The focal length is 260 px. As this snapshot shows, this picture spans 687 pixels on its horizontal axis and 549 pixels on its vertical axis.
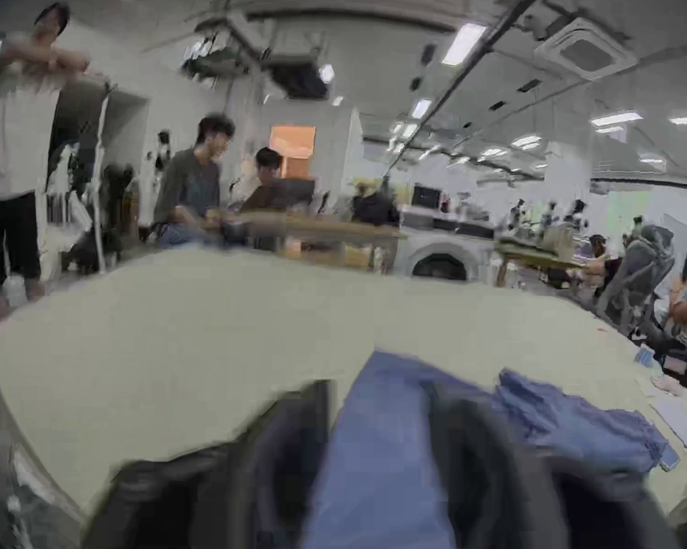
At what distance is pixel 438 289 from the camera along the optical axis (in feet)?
3.41

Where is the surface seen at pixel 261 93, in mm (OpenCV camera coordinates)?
(-2123, -4369, 5239)

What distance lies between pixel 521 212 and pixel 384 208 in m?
5.89

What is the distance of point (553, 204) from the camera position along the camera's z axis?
4049mm

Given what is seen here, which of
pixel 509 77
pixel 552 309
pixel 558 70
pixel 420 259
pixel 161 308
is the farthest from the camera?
pixel 509 77

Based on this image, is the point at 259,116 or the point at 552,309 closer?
the point at 552,309

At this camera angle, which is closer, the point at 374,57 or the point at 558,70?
the point at 558,70

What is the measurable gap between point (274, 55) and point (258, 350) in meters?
5.75

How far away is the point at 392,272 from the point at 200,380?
123.1 cm

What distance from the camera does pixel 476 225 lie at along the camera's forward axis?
4.466 ft

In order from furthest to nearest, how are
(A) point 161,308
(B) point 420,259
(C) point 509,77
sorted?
(C) point 509,77 > (B) point 420,259 > (A) point 161,308

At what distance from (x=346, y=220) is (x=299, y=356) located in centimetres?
108.2

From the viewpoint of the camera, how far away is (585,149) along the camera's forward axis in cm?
407.0

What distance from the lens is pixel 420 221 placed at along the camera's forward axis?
4.535 ft

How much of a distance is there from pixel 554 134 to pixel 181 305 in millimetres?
7611

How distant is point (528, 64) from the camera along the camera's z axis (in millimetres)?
3906

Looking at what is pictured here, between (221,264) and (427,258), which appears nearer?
(221,264)

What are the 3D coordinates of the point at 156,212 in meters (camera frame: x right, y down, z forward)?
(-1.170, -0.370, 1.350)

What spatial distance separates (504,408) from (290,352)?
0.43 m

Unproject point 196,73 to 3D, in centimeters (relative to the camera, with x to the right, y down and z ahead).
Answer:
(-337.4, -427.9, 405.2)

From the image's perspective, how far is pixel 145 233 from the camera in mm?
2949

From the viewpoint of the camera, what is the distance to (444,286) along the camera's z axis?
3.588 feet

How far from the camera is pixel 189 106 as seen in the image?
405.6 centimetres
